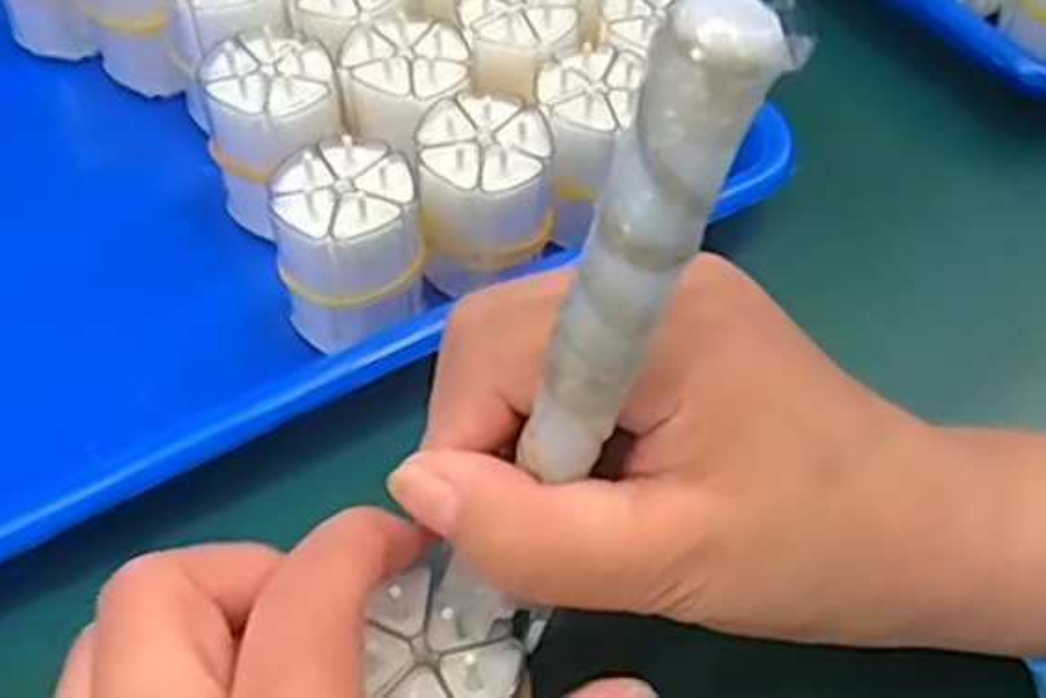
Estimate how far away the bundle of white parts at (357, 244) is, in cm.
32.7
